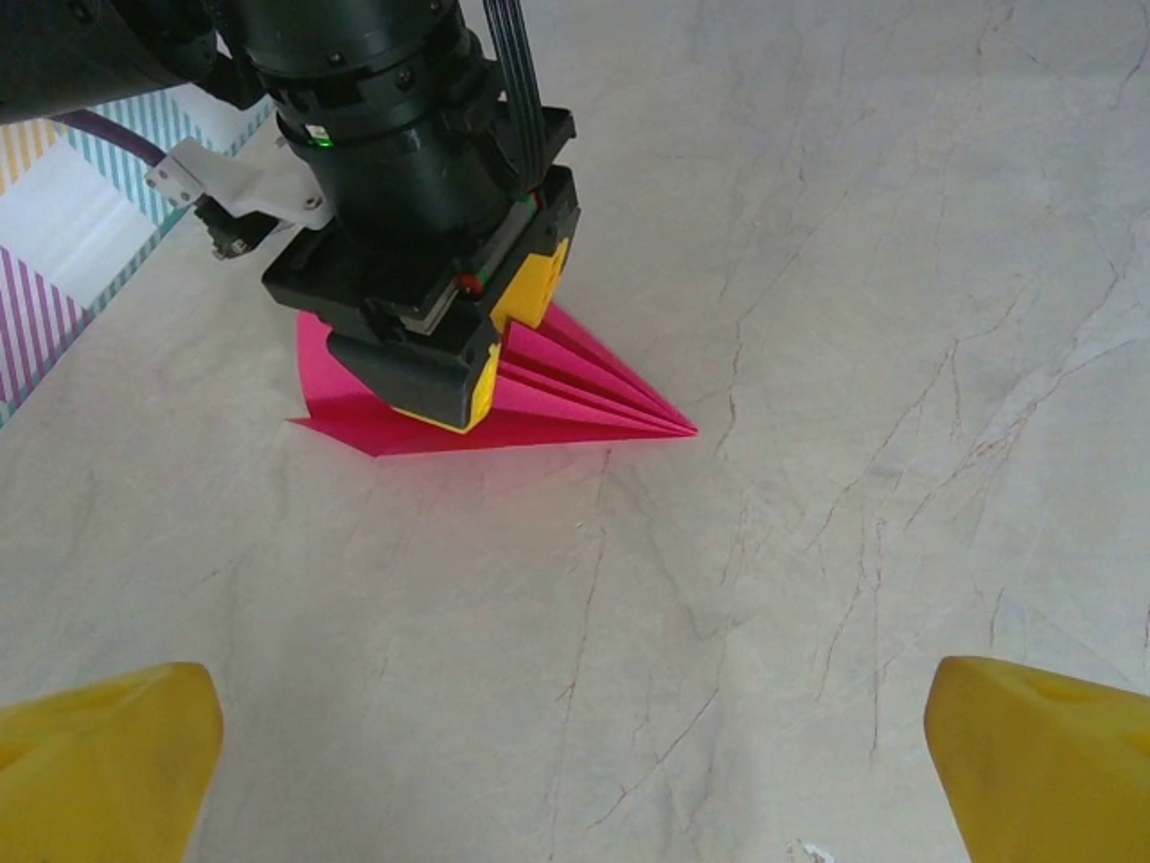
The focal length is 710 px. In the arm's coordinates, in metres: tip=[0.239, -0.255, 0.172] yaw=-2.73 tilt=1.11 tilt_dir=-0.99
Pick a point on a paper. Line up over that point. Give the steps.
Paper: at (565, 391)
Where the gripper would land: (737, 836)
Offset right in the image ≈ -0.045 m
Offset up in the image ≈ 0.165 m
Image right, in the arm's axes = (cos(yaw), sin(yaw)) = (cos(-2.73), sin(-2.73)) = (-0.916, -0.400)
Image up, in the arm's axes = (-sin(yaw), cos(yaw)) = (0.400, -0.916)
Move = offset right × image right + offset up × image up = -0.045 × (-0.916, -0.400) + 0.165 × (0.400, -0.916) = (0.107, -0.133) m
Goal = tip + move = (0.239, -0.255) + (0.107, -0.133) = (0.346, -0.388) m
Length of the move = √(0.107² + (-0.133)²) = 0.171 m
Lined up to begin with (within 0.02 m)? 0.171 ≥ 0.02, so no
